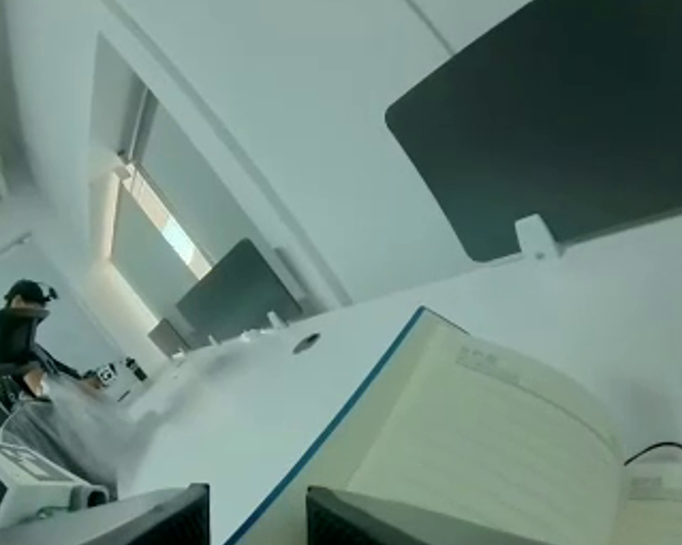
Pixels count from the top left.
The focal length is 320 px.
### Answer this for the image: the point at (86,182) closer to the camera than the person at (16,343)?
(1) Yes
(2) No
(2) No

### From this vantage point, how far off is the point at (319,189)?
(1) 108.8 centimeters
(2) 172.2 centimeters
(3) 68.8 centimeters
(3) 68.8 centimeters

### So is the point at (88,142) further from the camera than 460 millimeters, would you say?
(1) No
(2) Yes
(2) Yes

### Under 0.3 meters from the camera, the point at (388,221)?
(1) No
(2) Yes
(1) No

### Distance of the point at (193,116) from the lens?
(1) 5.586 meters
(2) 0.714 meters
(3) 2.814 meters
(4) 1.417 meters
(2) 0.714 meters

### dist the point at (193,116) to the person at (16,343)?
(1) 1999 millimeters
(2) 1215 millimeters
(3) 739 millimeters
(3) 739 millimeters

